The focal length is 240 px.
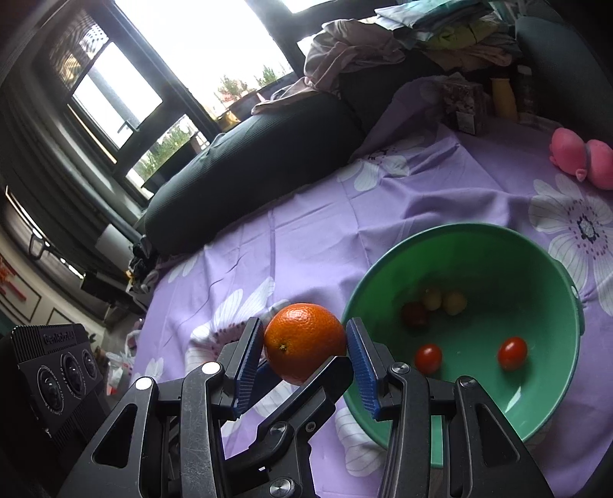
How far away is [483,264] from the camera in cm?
18.8

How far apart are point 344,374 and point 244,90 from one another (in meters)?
1.368

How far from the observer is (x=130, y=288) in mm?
763

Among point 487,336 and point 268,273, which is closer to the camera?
point 487,336

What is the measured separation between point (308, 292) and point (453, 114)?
1.617 ft

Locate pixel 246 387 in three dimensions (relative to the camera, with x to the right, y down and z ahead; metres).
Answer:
(-0.023, 0.048, 0.080)

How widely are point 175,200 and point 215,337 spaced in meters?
0.487

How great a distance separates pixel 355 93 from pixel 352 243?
398 millimetres

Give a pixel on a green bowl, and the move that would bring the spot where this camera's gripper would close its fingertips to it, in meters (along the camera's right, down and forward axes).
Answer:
[459, 228], offset (0.143, -0.069, 0.057)

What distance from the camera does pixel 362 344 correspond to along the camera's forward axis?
0.309ft

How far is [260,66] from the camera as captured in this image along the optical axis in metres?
0.898

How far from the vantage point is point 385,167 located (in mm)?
409

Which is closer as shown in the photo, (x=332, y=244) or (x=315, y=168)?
(x=332, y=244)

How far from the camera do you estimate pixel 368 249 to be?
0.318 m

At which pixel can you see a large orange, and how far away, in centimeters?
[302, 337], 10.8 centimeters

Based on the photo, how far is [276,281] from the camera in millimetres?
368

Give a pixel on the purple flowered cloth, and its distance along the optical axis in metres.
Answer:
[306,237], 0.417 metres

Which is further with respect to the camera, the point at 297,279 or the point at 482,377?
the point at 297,279

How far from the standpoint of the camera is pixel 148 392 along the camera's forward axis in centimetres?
5.8

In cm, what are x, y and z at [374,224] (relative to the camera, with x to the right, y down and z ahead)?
(10.4, -5.8, 34.8)
